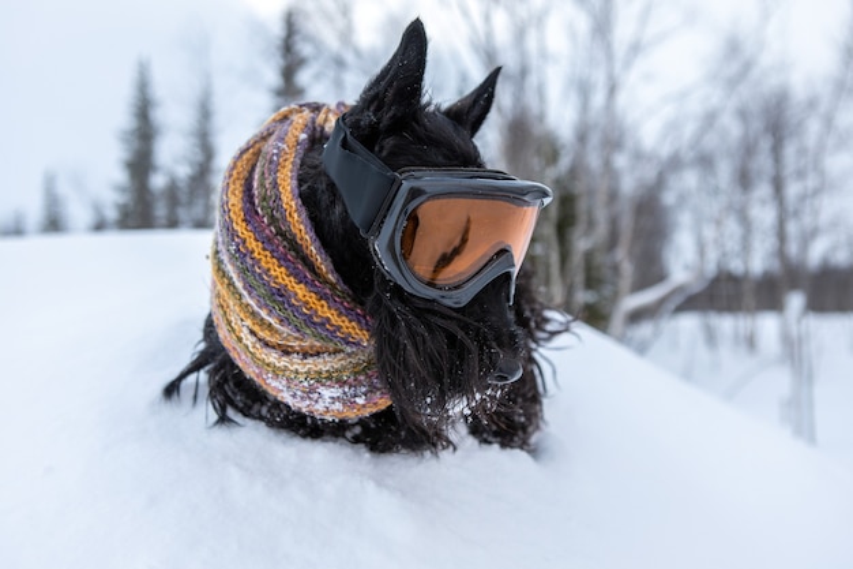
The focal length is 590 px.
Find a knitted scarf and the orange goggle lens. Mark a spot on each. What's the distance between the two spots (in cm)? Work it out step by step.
Knitted scarf: pixel (288, 281), depth ≈ 56.6 cm
Orange goggle lens: pixel (463, 236), depth ≈ 55.1 cm
Difference across the image ≈ 17.3 cm
Depth difference = 56.6 − 55.1 = 1.5 cm
Total distance = √(difference across the image² + depth difference²) = √(17.3² + 1.5²) = 17.4 cm
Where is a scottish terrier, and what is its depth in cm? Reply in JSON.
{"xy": [376, 274], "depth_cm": 57.3}
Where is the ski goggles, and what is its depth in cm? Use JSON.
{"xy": [435, 219], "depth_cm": 53.8}
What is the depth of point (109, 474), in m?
0.551
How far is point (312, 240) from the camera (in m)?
0.574
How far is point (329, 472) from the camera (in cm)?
58.9
